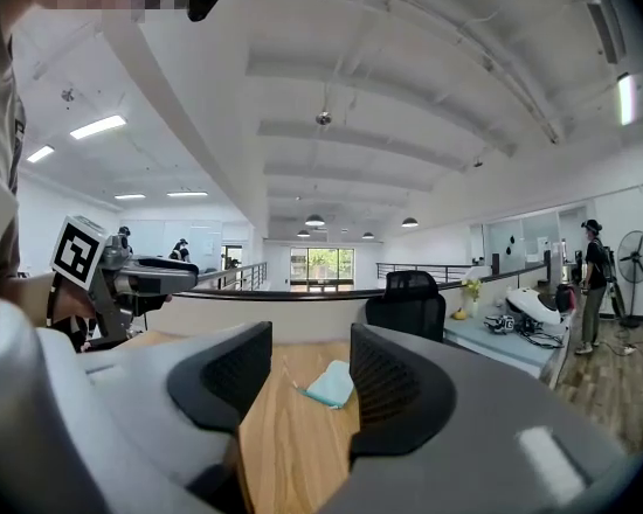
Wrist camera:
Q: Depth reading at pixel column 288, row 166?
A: Roughly 4.37 m
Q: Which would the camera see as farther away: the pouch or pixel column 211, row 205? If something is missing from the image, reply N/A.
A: Pixel column 211, row 205
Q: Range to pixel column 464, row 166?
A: Roughly 4.04 m
